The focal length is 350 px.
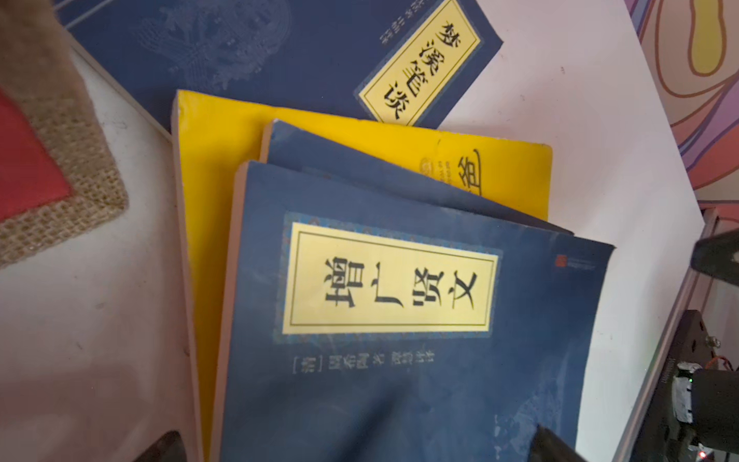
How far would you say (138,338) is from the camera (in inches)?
4.40

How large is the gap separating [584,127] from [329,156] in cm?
29.0

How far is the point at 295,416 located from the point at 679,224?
488 millimetres

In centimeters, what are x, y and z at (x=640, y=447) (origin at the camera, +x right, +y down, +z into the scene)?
(21.4, 16.1, 27.5)

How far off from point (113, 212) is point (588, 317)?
22.8cm

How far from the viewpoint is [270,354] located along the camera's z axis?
0.324 ft

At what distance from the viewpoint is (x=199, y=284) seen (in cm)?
10.6

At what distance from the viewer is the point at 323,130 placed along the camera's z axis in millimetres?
135

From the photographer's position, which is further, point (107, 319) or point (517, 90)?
point (517, 90)

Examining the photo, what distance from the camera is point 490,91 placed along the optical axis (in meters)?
0.253

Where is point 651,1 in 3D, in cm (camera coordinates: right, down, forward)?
(34.8, -26.4, 46.6)

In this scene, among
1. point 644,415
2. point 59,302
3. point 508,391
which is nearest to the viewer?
point 59,302

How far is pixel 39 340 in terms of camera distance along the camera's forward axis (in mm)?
98

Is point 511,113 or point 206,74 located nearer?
point 206,74

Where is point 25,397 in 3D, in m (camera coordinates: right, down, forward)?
(-0.100, 0.045, 0.094)

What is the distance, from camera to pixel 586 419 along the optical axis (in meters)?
0.248

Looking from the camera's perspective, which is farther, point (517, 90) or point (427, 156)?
point (517, 90)

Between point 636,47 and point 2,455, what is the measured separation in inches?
23.27

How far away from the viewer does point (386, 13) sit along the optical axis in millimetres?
187

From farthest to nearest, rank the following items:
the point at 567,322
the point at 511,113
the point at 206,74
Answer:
1. the point at 511,113
2. the point at 567,322
3. the point at 206,74

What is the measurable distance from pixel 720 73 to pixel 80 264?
644 mm

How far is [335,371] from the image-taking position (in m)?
0.111

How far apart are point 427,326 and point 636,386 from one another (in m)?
0.276
